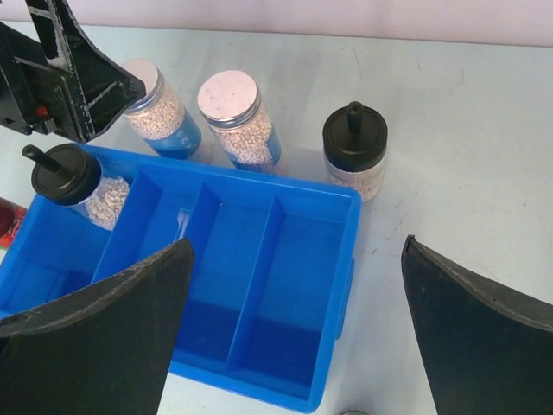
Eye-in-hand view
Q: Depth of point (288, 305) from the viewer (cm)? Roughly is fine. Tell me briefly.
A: Close to 40 cm.
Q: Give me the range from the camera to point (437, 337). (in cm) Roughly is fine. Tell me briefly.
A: Somewhere near 11 cm.
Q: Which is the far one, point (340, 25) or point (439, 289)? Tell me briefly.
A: Point (340, 25), by depth.
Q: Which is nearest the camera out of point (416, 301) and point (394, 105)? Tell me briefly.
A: Going with point (416, 301).
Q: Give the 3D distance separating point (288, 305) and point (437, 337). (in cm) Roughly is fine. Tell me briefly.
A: 31 cm or so.
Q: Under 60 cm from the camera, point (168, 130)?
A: yes
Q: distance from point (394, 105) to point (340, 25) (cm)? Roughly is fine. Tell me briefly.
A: About 15 cm apart.
